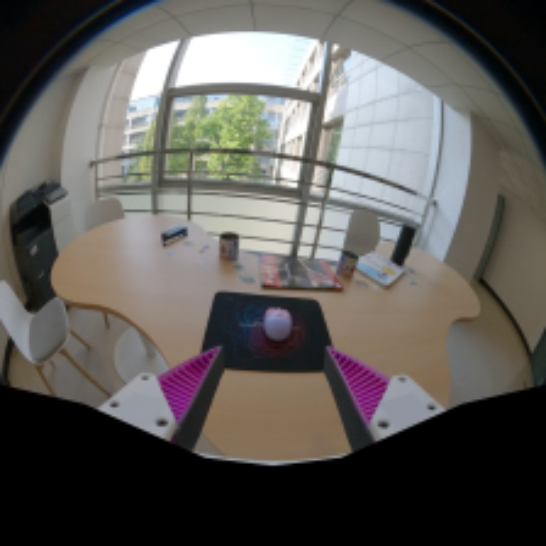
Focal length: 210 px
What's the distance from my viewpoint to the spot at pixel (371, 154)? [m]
2.00 m
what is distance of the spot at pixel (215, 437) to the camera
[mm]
260 mm
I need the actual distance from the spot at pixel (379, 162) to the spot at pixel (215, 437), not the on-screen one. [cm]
272 cm
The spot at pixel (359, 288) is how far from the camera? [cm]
72 cm
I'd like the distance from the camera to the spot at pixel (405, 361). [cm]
44 cm
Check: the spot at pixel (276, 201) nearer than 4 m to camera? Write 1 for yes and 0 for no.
1
